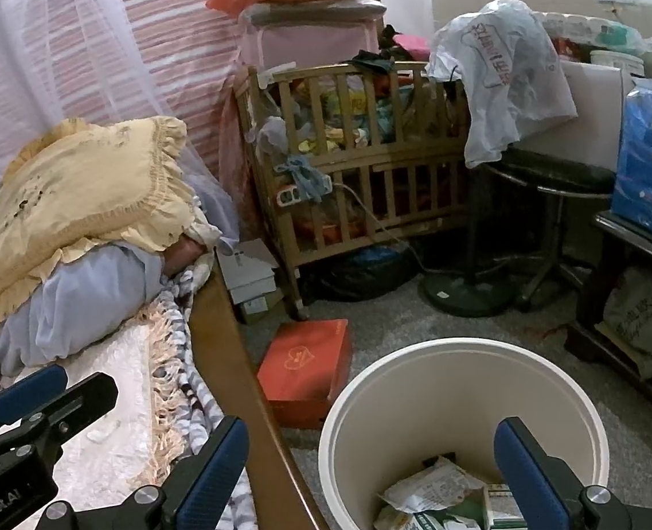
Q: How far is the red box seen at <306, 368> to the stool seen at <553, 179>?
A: Approx. 85.9 centimetres
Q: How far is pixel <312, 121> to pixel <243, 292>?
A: Approx. 61.2 centimetres
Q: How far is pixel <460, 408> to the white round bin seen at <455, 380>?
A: Approx. 5.2 centimetres
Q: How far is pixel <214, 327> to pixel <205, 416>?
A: Approx. 18.4 centimetres
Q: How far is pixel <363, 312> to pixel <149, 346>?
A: Approx. 87.6 centimetres
